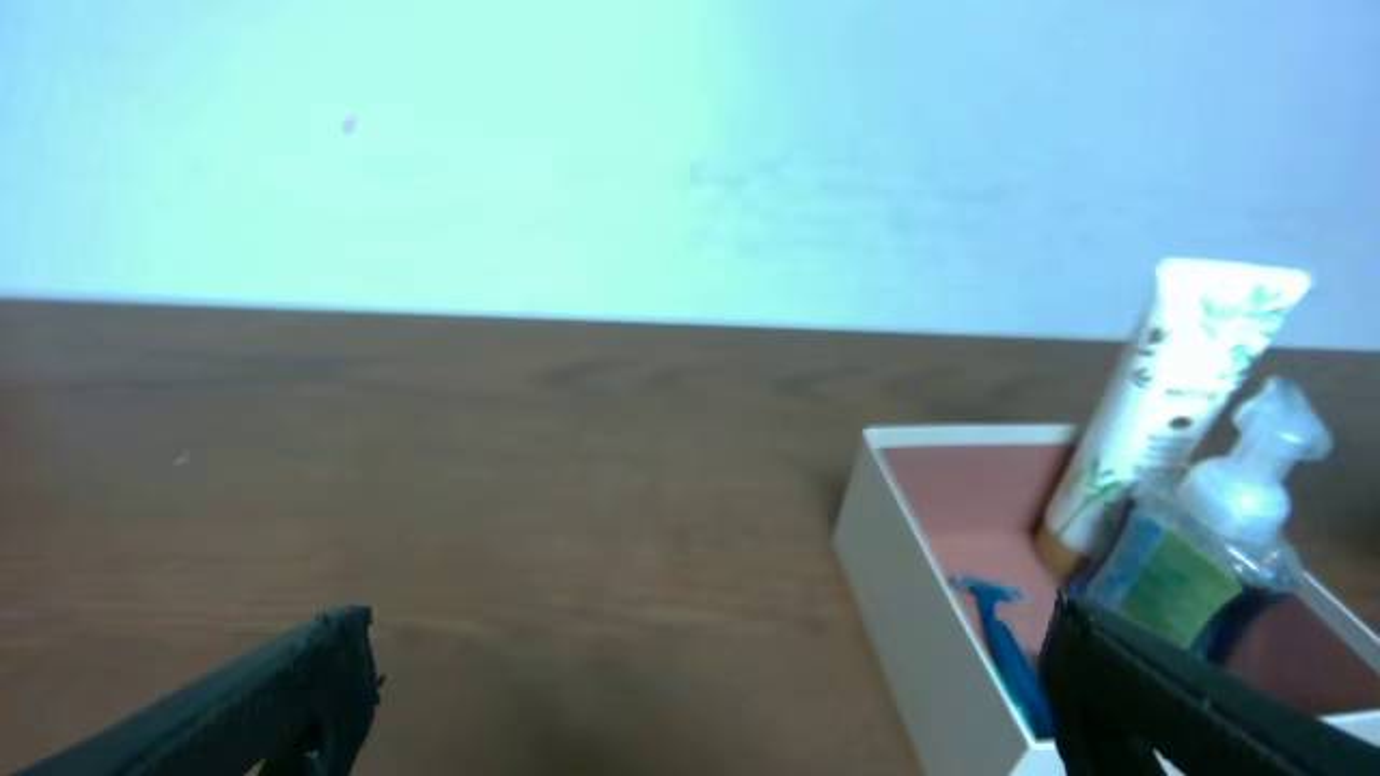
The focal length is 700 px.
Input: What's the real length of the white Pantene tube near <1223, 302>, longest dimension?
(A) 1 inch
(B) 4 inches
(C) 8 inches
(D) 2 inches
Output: (C)
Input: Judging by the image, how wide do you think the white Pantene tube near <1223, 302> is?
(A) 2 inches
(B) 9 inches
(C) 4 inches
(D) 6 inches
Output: (A)
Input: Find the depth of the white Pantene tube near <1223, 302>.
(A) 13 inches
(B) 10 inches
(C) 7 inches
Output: (A)
